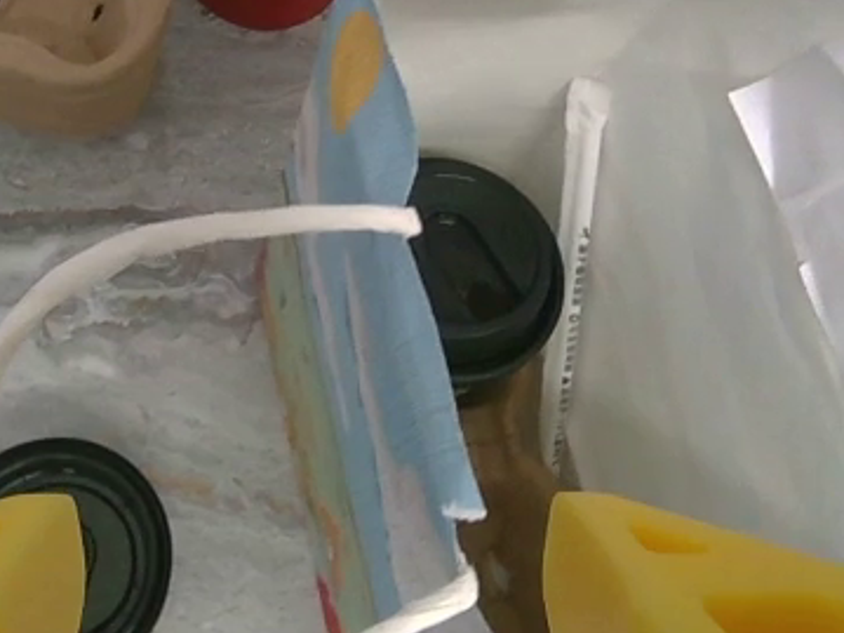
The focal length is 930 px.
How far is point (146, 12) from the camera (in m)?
0.39
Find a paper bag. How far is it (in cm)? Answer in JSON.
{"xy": [751, 396], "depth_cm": 27.0}
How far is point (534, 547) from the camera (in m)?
0.39
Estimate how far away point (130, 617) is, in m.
0.35
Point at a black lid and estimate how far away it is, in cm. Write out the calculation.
Position in the image: (485, 248)
Opposite edges: (459, 164), (520, 364)
Span in pixels = √((520 - 459)² + (364 - 164)²) = 209 px
Real span ≈ 7.6 cm
Depth = focal length · real span / span in pixels = 930 · 7.6 / 209 = 33.8 cm
